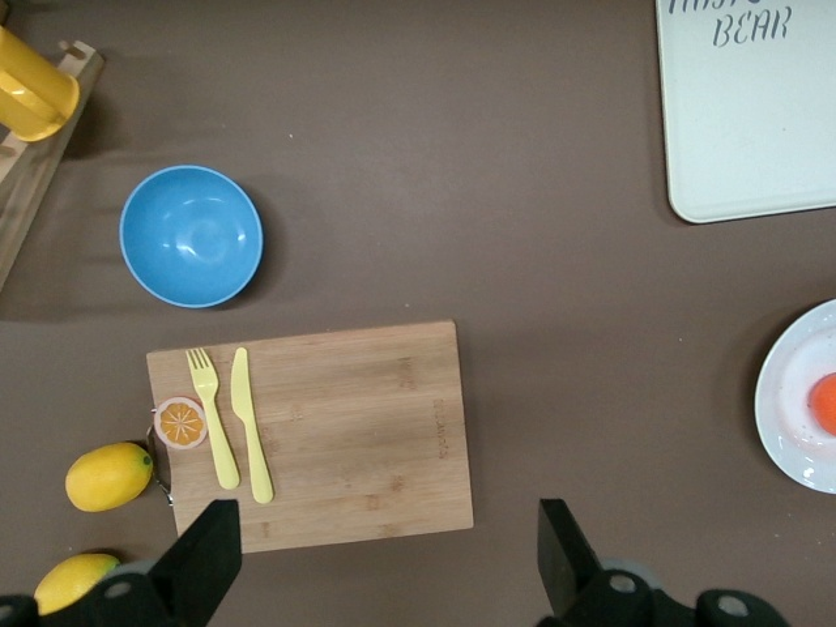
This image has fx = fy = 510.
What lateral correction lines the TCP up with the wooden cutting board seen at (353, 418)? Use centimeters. Close to 6.5 centimetres left.
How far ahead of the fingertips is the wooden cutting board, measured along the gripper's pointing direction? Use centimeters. 37.9 centimetres or so.
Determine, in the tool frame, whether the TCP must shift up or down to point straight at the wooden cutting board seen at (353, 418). Move down.
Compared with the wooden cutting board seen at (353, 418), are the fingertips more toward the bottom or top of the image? The fingertips are closer to the bottom edge than the wooden cutting board seen at (353, 418).
